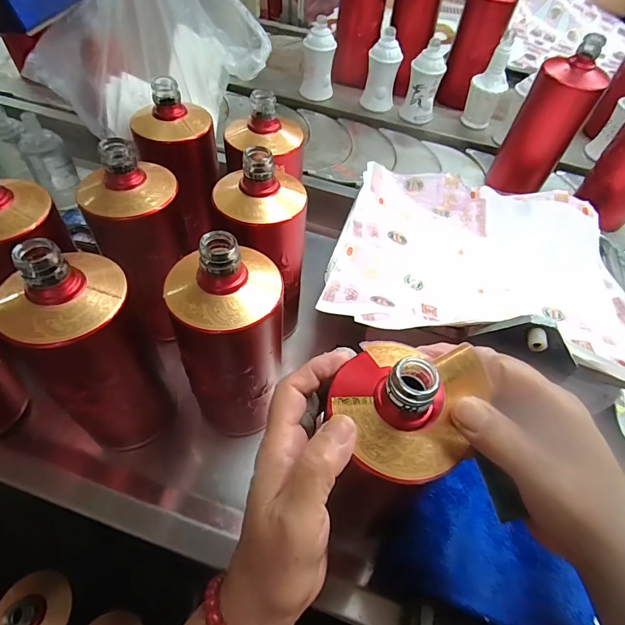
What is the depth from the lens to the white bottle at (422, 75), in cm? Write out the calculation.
Opposite edges: (437, 36), (412, 124)
Real size parallel to the image plane ≈ 15.7 cm
Apparent size = √((437 − 412)² + (124 − 36)²) = 91 px
Focal length ≈ 400 px
Depth = focal length × real size / apparent size = 400 × 15.7 / 91 = 69.0 cm
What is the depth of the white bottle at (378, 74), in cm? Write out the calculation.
Opposite edges: (392, 26), (373, 112)
Real size parallel to the image plane ≈ 15.5 cm
Apparent size = √((392 − 373)² + (112 − 26)²) = 88 px
Depth = focal length × real size / apparent size = 400 × 15.5 / 88 = 70.5 cm
